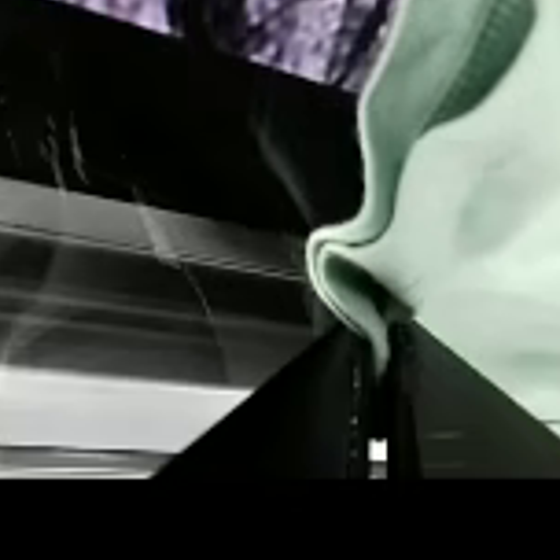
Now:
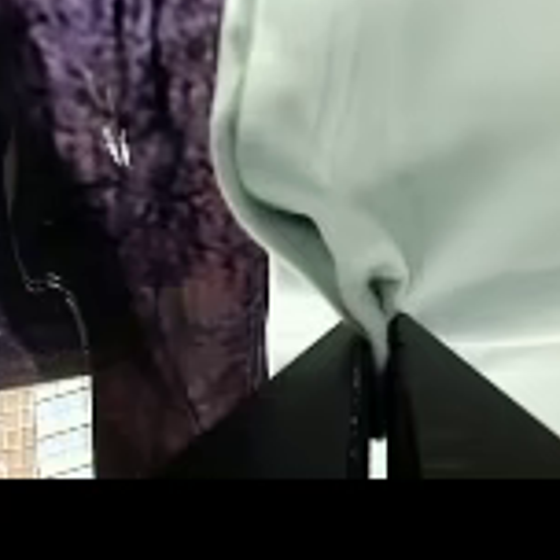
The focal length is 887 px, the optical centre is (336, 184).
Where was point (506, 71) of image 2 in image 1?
out of view
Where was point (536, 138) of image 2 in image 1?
out of view
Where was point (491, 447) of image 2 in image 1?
on the gripper
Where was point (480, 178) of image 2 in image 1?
out of view
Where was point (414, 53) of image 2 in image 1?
out of view
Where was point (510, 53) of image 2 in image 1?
out of view
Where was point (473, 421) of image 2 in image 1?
on the gripper
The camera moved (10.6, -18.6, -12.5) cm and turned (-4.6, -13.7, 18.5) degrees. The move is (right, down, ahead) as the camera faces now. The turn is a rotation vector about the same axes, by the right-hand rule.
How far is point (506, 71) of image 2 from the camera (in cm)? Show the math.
In image 1: out of view, so can't triangulate
Depth ≈ 16.7 cm
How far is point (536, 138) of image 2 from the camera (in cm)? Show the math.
In image 1: out of view, so can't triangulate
Depth ≈ 17.5 cm
